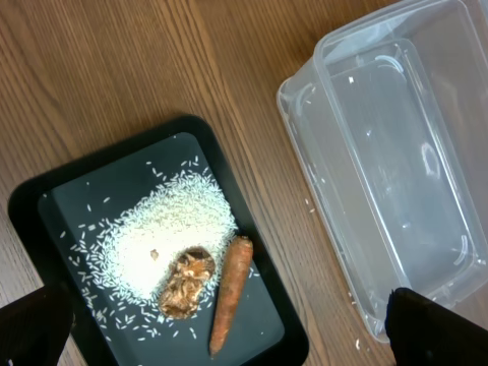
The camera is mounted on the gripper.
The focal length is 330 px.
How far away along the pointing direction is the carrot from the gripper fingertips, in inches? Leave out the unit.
7.7
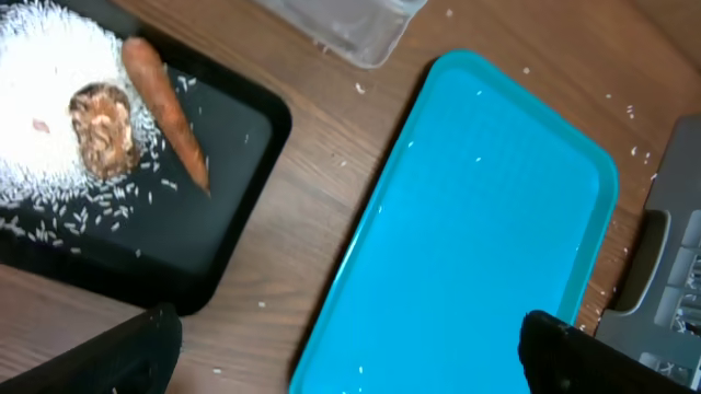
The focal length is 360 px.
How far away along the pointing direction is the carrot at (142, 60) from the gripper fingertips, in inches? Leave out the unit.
8.2
